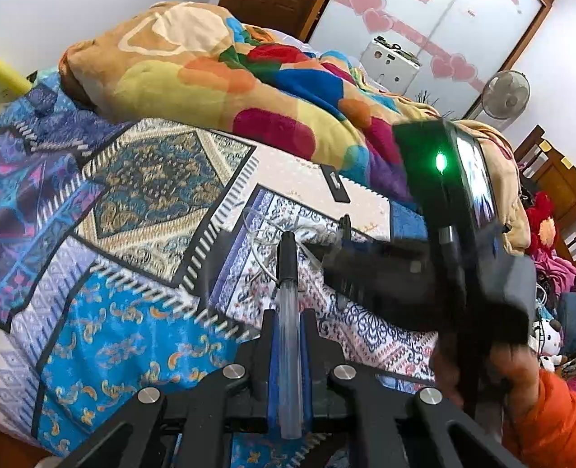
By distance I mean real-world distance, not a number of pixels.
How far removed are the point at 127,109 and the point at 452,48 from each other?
88.65 inches

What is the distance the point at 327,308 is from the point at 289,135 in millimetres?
286

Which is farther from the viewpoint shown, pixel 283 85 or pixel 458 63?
pixel 458 63

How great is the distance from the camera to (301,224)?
12.57 inches

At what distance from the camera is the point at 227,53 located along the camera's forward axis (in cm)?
46.3

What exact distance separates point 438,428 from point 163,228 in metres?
0.27

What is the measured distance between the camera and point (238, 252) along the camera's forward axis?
266 millimetres

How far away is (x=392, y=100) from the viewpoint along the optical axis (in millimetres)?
567

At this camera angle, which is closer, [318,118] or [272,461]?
[272,461]

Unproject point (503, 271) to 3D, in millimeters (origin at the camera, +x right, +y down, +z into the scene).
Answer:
(103, 17, 102)

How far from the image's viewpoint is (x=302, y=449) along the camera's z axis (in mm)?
204

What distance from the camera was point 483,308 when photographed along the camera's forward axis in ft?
0.31

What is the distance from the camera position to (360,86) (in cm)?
85.8

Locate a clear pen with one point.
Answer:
(289,319)

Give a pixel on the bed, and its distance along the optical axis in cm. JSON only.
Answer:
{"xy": [119, 328], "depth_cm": 18.0}

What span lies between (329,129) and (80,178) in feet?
1.25

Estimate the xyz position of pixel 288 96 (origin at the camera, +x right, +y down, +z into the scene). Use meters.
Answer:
(0.000, -0.238, 0.437)

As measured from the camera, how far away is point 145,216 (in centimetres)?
25.3

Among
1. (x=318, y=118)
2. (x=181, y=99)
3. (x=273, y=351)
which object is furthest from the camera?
(x=318, y=118)
